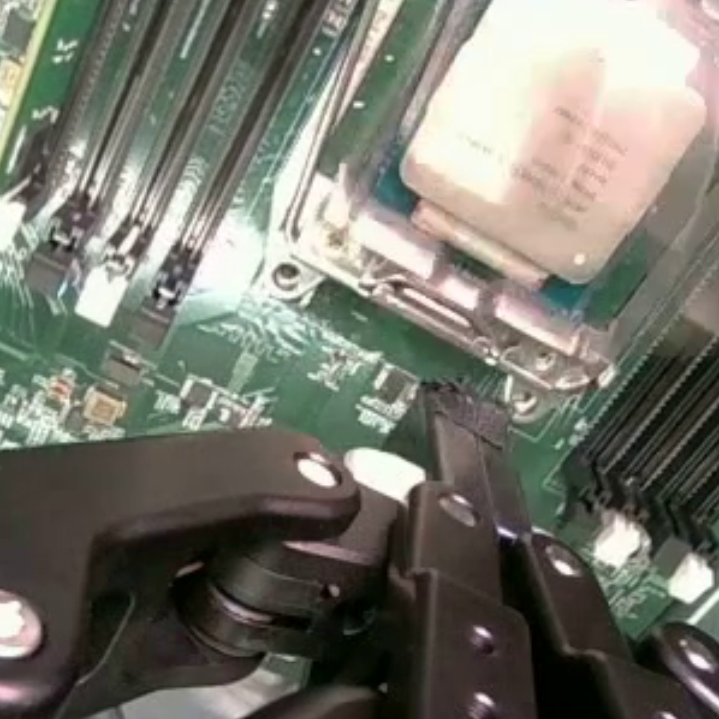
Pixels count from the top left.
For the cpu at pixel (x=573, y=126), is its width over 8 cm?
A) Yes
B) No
B
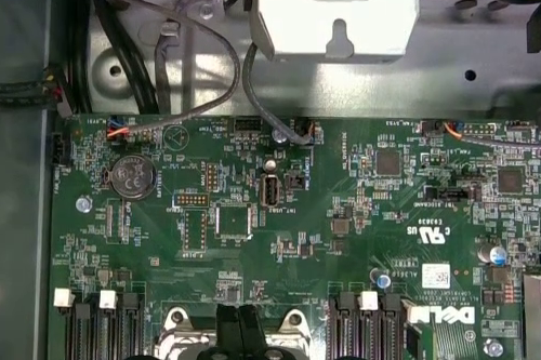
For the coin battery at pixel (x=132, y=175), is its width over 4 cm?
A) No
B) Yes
A
